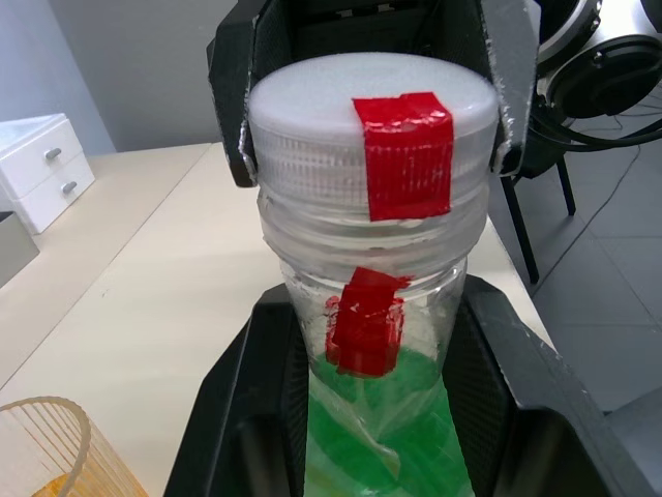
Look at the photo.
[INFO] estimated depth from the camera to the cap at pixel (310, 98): 5.8 cm.
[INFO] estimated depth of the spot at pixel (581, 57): 22.9 cm.
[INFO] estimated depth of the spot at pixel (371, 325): 6.3 cm.
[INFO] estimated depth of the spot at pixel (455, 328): 7.2 cm.
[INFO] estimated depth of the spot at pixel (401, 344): 6.6 cm.
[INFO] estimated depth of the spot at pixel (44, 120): 55.9 cm.
